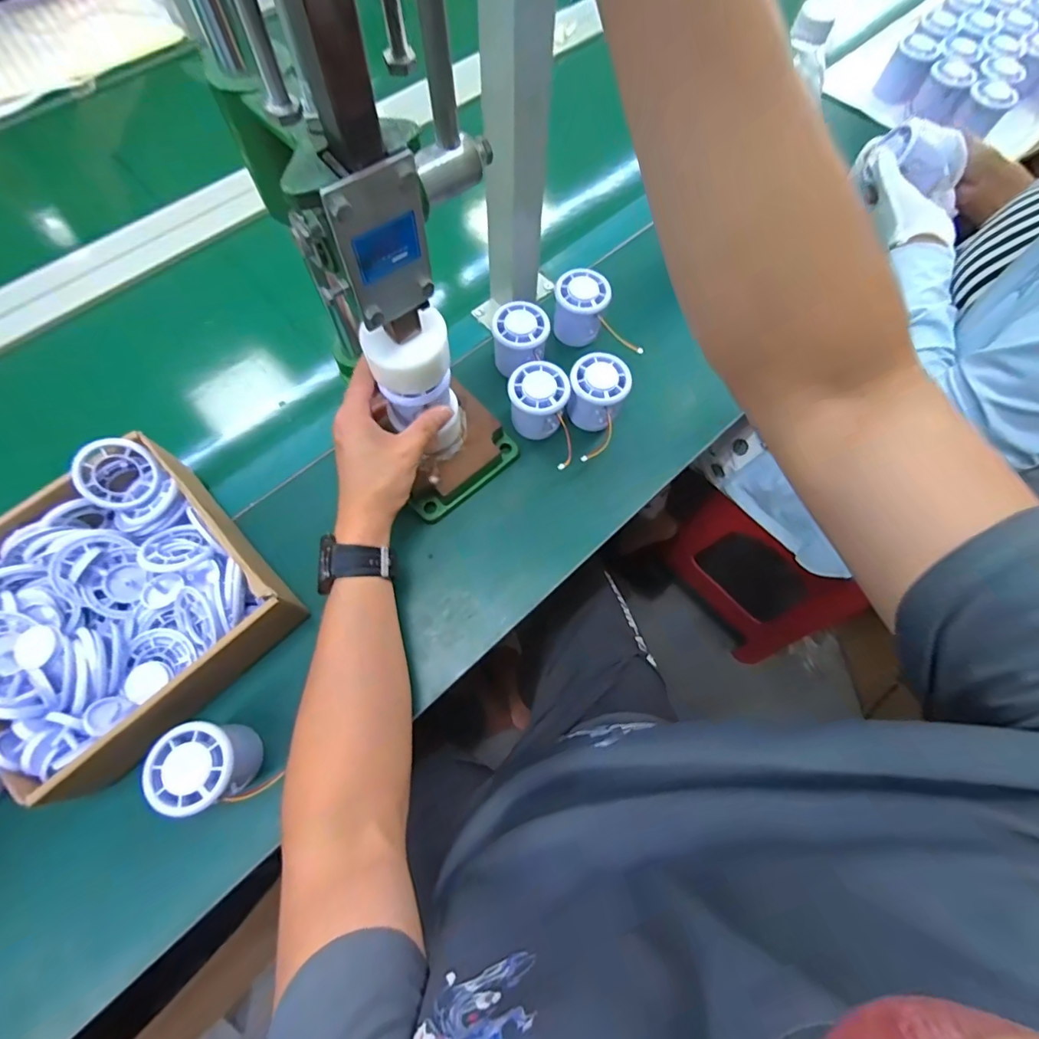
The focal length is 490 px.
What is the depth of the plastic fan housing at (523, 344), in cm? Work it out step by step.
Edges: (509, 302), (508, 378)
Physical size ~ 7.9 cm
Size in the image = sqrt((509 - 508)**2 + (378 - 302)**2) = 76 px
Distance from the camera = focal length * physical size / size in the image = 490 * 7.9 / 76 = 50.9 cm
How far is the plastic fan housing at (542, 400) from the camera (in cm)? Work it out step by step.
Edges: (537, 360), (537, 440)
Physical size ~ 7.9 cm
Size in the image = 440 - 360 = 80 px
Distance from the camera = focal length * physical size / size in the image = 490 * 7.9 / 80 = 48.4 cm
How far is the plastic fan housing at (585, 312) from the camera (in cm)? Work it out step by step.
Edges: (582, 268), (582, 347)
Physical size ~ 8.6 cm
Size in the image = 347 - 268 = 79 px
Distance from the camera = focal length * physical size / size in the image = 490 * 8.6 / 79 = 53.3 cm
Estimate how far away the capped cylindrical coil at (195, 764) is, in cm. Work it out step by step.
Edges: (142, 766), (262, 766)
Physical size ~ 8.9 cm
Size in the image = 262 - 142 = 120 px
Distance from the camera = focal length * physical size / size in the image = 490 * 8.9 / 120 = 36.3 cm
